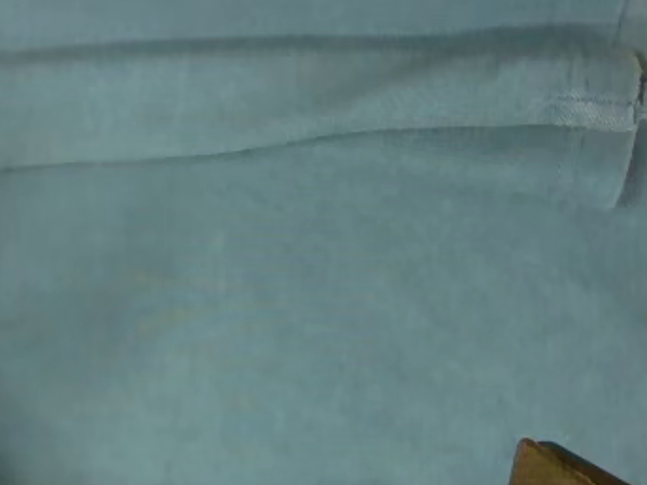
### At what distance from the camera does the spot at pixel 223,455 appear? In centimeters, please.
approx. 30.7cm

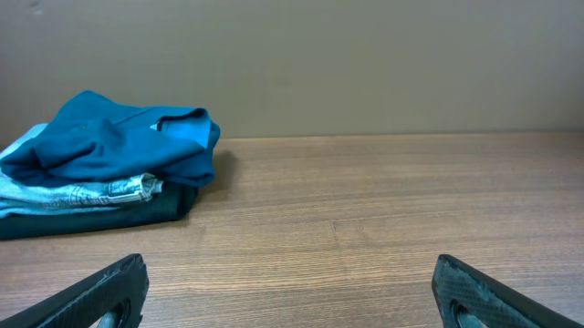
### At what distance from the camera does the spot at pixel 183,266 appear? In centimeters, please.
approx. 32.0cm

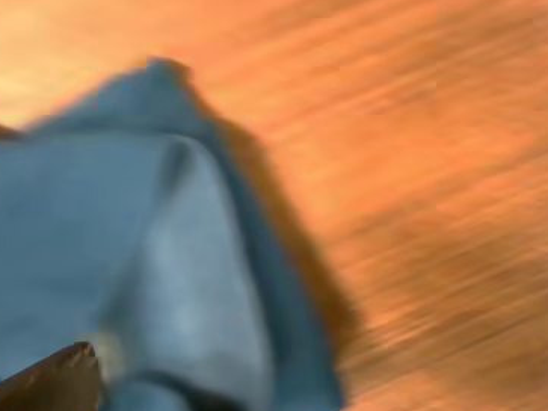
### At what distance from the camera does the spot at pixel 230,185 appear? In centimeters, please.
approx. 22.7cm

